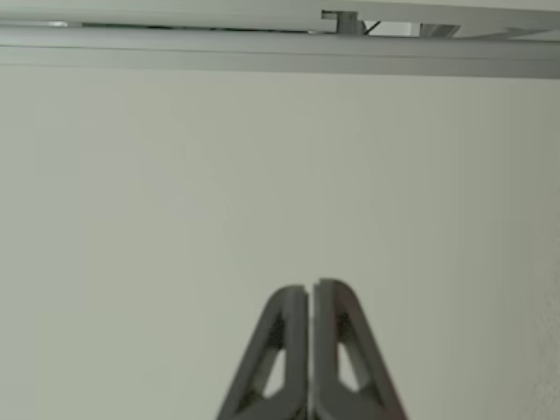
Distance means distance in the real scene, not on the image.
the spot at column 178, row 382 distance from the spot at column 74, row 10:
46 cm.
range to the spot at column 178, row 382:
89 cm.
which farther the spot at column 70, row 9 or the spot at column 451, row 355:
The spot at column 451, row 355.
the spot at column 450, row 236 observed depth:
77 cm.
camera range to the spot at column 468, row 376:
85 cm.
